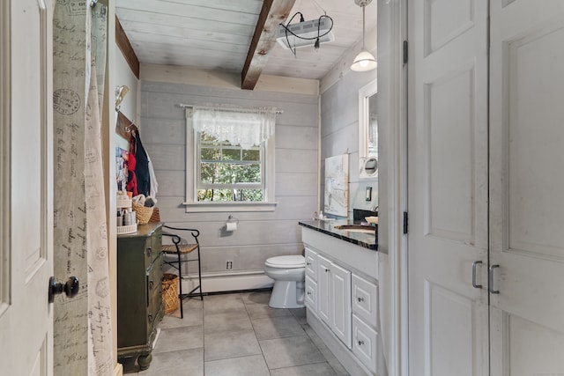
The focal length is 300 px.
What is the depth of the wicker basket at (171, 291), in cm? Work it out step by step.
Edge pixels: (169, 273), (171, 314)
True size ≈ 39.7 cm
Size in pixels = √((171 − 169)² + (314 − 273)²) = 41 px
Depth = focal length × true size ÷ size in pixels = 300 × 39.7 ÷ 41 = 290.5 cm
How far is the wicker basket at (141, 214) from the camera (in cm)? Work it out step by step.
Edge pixels: (143, 205), (143, 225)
True size ≈ 16.1 cm
Size in pixels = 225 − 205 = 20 px
Depth = focal length × true size ÷ size in pixels = 300 × 16.1 ÷ 20 = 241.5 cm
